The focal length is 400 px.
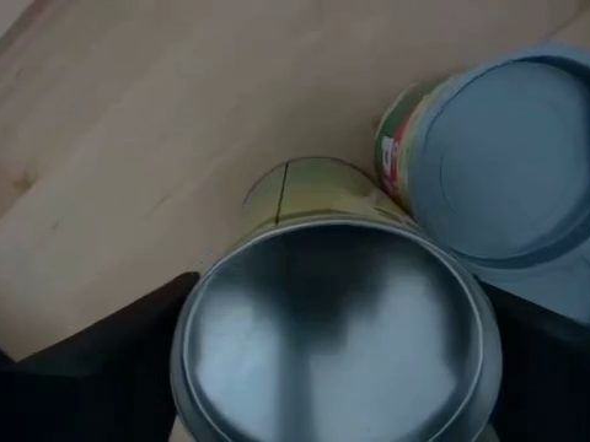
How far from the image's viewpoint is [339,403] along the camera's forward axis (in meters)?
0.082

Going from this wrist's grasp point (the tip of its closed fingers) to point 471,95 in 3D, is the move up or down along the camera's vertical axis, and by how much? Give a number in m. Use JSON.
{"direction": "up", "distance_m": 0.053}

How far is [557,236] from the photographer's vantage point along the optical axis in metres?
0.116

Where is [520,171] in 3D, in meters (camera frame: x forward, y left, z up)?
(0.110, -0.063, 0.014)

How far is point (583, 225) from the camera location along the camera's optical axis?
0.371 ft

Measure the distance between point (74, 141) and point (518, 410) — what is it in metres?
0.166

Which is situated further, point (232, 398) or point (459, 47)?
point (459, 47)

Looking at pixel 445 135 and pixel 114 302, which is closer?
pixel 445 135

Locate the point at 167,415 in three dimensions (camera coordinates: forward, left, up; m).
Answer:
(0.082, 0.027, -0.041)

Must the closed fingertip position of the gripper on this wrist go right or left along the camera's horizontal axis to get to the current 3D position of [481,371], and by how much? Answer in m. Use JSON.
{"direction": "right", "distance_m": 0.027}

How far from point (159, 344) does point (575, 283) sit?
0.154m

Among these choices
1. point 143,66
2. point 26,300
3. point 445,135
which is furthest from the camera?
point 26,300

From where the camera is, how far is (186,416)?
0.257ft

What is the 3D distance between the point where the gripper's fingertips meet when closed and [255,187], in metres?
0.066

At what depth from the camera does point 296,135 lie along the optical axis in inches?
6.14

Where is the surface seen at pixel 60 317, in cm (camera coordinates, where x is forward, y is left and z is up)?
(17.6, 10.5, -4.3)

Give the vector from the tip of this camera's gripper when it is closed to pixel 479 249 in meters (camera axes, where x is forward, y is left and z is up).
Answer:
(0.007, -0.045, 0.012)

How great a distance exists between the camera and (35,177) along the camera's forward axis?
159 millimetres

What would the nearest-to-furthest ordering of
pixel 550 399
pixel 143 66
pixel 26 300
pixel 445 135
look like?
pixel 550 399 → pixel 445 135 → pixel 143 66 → pixel 26 300

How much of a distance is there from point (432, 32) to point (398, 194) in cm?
7.0

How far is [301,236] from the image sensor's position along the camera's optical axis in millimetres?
80

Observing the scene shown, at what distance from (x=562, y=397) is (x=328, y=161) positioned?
109mm

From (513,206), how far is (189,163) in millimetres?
115

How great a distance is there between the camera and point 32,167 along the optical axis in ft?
0.517

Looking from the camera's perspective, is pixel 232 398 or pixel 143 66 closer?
pixel 232 398

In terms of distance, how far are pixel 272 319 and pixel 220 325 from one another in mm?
10

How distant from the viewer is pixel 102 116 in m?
0.153
